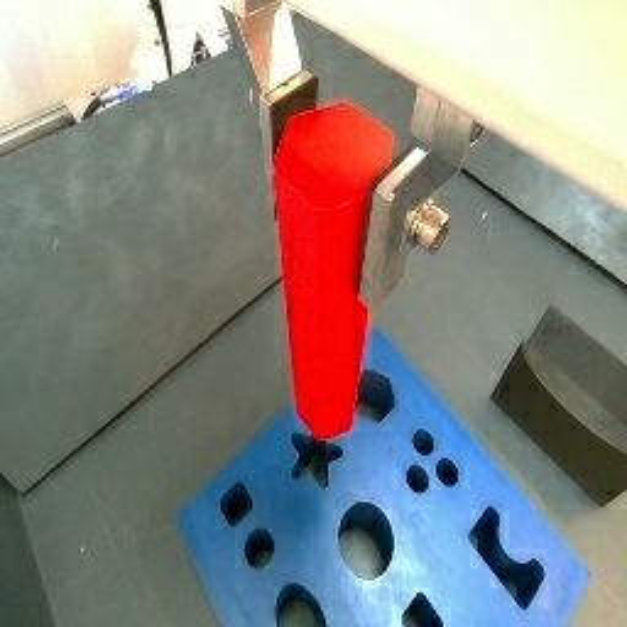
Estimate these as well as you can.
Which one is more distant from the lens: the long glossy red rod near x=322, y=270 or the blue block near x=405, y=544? The blue block is further away.
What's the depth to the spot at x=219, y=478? About 32.0 centimetres from the camera.
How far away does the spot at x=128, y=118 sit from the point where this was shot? The camera is 38.2 centimetres from the spot at x=128, y=118.
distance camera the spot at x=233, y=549 The camera is 29.4 centimetres from the spot at x=233, y=549.
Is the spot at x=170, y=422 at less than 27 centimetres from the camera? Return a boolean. False
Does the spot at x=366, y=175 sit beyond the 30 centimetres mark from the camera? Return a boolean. False
